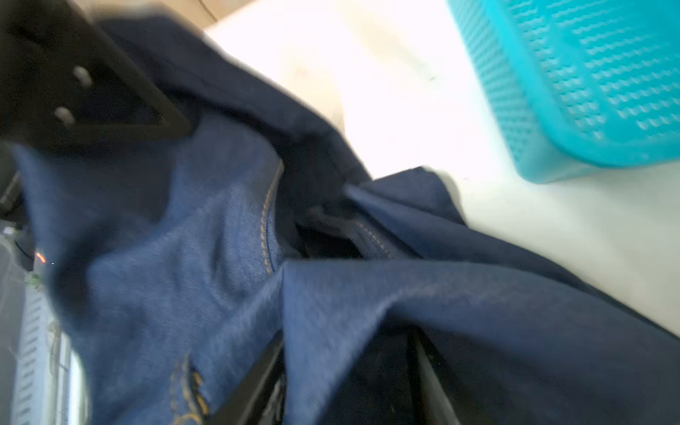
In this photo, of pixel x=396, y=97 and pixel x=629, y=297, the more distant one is pixel x=396, y=97.
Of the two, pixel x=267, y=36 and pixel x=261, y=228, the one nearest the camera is pixel x=261, y=228.
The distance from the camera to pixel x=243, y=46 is 15.0 inches.
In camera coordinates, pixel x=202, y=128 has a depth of 6.0 inches.
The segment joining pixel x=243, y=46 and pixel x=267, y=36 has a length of 1.7 inches.
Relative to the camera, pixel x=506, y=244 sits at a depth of 8.0 inches.
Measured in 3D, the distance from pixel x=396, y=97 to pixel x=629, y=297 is 10.5 inches.
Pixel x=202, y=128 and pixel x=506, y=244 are 9.7 inches apart.
